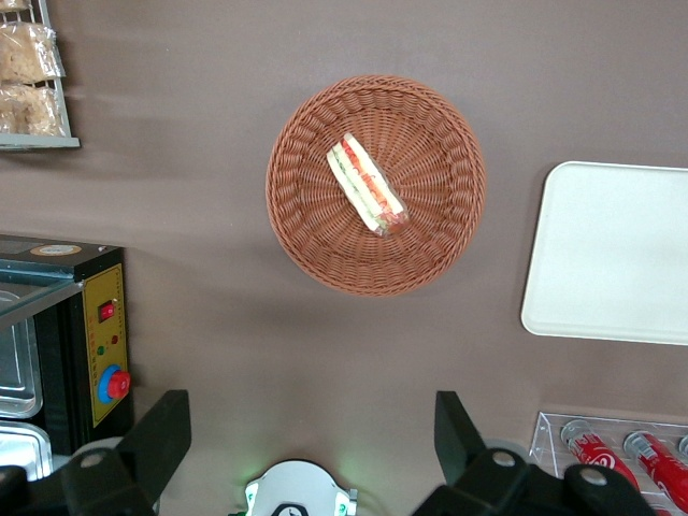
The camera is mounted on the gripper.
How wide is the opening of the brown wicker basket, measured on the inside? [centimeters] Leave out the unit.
27

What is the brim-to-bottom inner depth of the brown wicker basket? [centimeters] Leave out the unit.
5

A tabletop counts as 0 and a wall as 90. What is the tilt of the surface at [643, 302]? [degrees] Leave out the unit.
0

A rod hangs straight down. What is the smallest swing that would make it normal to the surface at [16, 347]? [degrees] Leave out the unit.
7

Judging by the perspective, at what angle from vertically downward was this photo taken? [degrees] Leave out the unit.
15

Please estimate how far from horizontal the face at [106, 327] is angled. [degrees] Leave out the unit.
89

